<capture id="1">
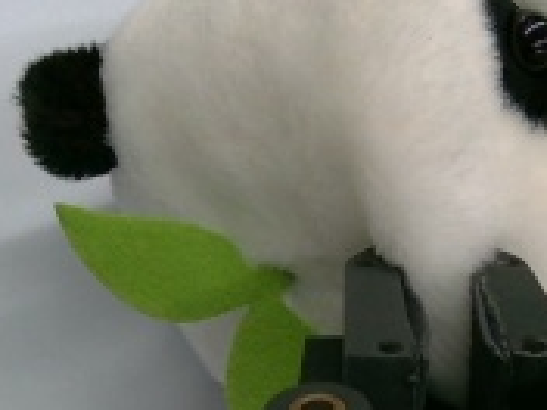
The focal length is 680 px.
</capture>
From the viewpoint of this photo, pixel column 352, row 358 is seven centimetres away.
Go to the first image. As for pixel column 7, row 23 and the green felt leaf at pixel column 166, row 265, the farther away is pixel column 7, row 23.
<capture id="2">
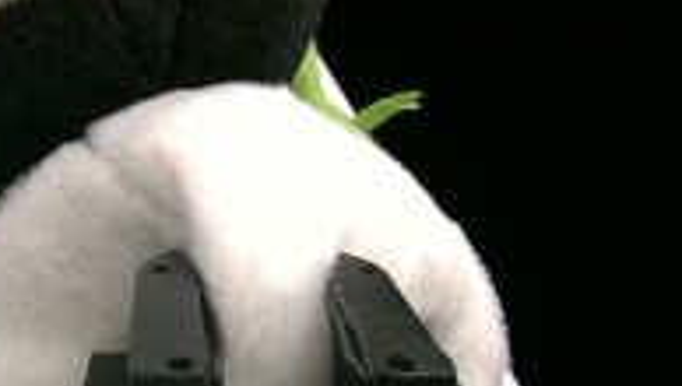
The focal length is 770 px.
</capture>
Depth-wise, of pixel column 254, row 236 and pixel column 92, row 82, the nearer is pixel column 254, row 236.
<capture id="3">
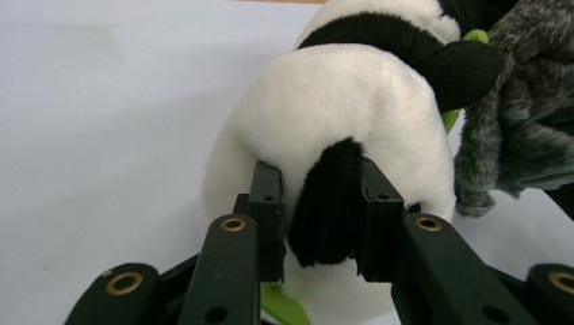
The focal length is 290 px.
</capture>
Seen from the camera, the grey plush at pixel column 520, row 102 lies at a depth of eighteen centimetres.
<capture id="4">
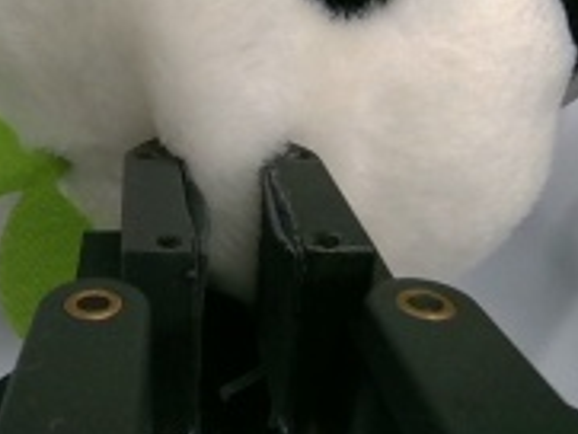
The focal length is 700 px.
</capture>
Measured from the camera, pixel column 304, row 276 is eight centimetres away.
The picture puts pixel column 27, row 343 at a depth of six centimetres.
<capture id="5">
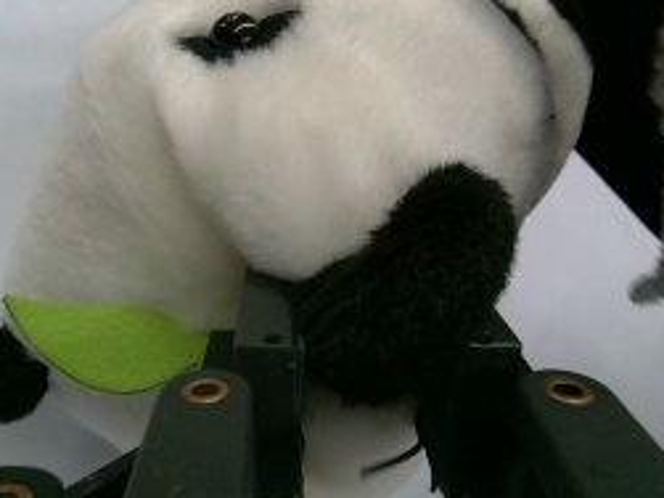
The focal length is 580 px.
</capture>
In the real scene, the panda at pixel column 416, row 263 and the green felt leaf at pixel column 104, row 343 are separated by seven centimetres, point to point.
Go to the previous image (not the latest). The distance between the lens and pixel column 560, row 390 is twenty-five centimetres.
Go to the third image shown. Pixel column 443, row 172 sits ten centimetres from the camera.
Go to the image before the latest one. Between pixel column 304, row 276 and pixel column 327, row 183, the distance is two centimetres.
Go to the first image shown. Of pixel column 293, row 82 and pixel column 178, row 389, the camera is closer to pixel column 293, row 82.
